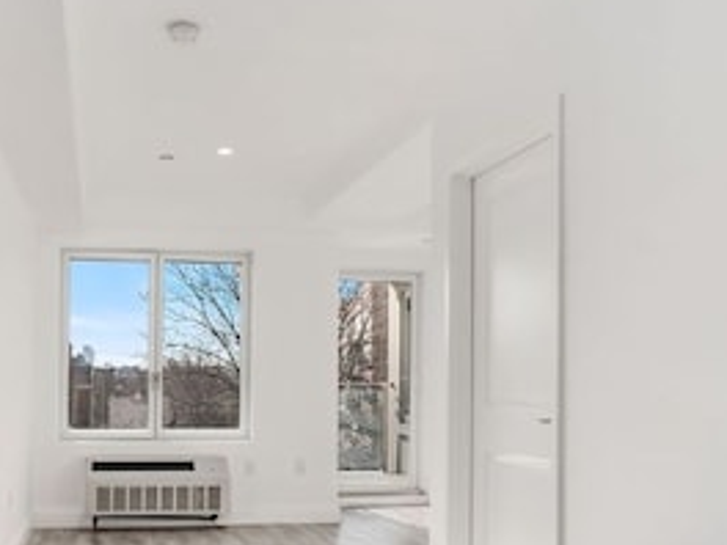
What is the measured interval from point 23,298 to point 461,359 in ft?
10.1

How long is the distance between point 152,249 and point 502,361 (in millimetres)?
3712

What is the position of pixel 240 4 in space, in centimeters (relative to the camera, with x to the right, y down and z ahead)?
(-45, -94, 309)

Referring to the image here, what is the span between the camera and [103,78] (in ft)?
12.0

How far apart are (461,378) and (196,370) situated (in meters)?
3.32

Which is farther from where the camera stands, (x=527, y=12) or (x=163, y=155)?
(x=163, y=155)

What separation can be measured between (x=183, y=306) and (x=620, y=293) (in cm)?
448

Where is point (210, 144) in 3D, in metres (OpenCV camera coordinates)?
(-0.86, -0.70, 4.68)

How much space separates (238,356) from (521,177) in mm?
3656

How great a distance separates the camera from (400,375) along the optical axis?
26.1 ft

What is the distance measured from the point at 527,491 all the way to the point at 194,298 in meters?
3.95

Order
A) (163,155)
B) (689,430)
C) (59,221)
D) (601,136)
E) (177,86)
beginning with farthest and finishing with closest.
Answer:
(59,221) > (163,155) > (177,86) > (601,136) > (689,430)

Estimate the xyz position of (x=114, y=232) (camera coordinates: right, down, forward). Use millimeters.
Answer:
(-1936, -311, 6359)

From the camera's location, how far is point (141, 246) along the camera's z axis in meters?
6.46

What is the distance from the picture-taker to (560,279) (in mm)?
3059

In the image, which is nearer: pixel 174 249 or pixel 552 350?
pixel 552 350

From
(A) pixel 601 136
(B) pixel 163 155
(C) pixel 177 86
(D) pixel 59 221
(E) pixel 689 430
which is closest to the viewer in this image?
(E) pixel 689 430

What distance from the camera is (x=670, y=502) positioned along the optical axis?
2.43 m

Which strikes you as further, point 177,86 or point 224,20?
point 177,86

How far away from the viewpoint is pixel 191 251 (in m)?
6.60

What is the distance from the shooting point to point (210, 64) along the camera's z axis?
142 inches

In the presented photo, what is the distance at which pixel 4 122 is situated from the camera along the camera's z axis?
11.7 feet

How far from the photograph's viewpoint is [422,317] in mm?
7776
